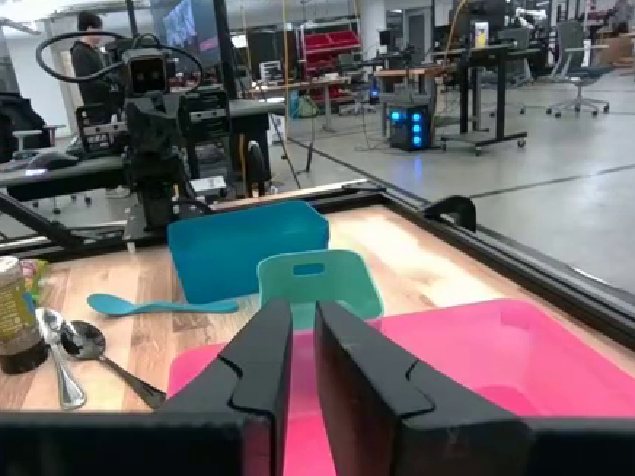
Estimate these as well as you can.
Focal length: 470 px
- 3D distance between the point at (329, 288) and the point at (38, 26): 4.464 m
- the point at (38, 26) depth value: 3.779 m
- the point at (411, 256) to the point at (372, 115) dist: 4.946 m
